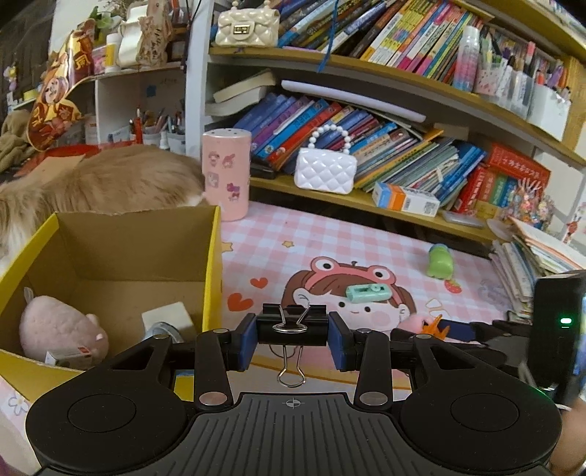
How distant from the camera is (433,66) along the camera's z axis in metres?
0.418

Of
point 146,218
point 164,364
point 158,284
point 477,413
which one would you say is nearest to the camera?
point 477,413

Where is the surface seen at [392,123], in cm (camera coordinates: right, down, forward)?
(20.6, -27.0, 50.6)

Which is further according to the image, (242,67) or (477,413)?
(242,67)

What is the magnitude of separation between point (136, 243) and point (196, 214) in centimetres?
9.4

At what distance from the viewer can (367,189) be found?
59.9 cm

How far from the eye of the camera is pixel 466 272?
0.466m

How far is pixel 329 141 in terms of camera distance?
54.8 centimetres

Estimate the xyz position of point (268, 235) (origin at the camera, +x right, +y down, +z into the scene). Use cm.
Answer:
(-4.7, -2.8, 47.8)

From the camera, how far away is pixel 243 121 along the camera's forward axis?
579mm

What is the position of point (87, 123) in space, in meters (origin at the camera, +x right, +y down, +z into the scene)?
(-0.699, -0.432, 0.648)

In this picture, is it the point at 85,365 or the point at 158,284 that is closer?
the point at 85,365

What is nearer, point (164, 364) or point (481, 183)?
point (164, 364)

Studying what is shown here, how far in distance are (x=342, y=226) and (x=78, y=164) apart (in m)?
0.554

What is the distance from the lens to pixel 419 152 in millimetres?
531

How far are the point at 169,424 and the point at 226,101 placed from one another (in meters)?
0.606

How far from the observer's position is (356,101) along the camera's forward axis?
487 millimetres

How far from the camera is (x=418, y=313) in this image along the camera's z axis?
1.199 ft

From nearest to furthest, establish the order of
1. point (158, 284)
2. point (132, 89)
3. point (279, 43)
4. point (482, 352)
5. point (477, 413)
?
1. point (477, 413)
2. point (482, 352)
3. point (158, 284)
4. point (279, 43)
5. point (132, 89)

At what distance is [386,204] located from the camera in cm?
54.4

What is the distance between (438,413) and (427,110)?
26.16 inches

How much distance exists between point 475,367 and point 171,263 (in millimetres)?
345

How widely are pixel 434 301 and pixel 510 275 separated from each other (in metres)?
0.204
